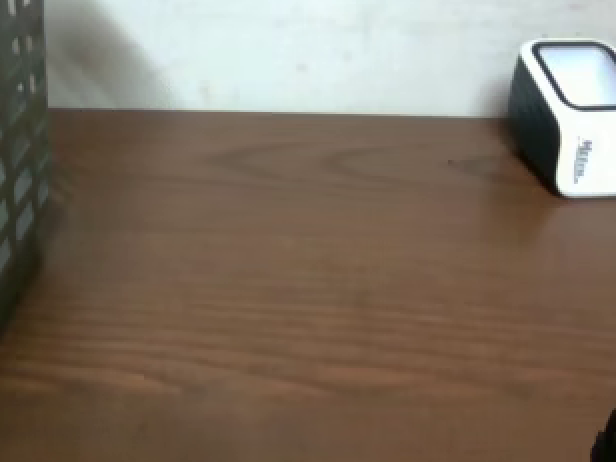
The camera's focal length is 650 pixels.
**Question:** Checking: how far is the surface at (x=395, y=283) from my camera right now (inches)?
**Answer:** Approx. 15.9 inches

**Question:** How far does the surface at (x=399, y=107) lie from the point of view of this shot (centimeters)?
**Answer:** Approx. 61.0 centimeters

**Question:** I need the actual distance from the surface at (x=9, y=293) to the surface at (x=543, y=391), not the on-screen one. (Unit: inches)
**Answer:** Approx. 11.3 inches

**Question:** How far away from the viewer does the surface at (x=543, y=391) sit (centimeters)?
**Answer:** Approx. 33.6 centimeters

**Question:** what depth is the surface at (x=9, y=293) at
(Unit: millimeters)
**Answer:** Approx. 351 millimeters

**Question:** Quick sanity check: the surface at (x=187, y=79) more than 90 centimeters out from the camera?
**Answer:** No

